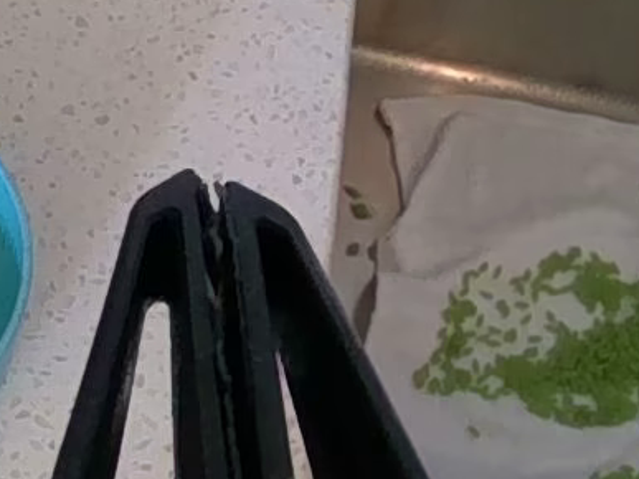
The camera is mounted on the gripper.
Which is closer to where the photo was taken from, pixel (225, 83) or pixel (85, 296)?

The closer one is pixel (85, 296).

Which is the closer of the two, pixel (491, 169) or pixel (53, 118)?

Going with pixel (53, 118).

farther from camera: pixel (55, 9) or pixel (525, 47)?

Farther: pixel (525, 47)

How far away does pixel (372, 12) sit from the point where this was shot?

About 0.651 meters.

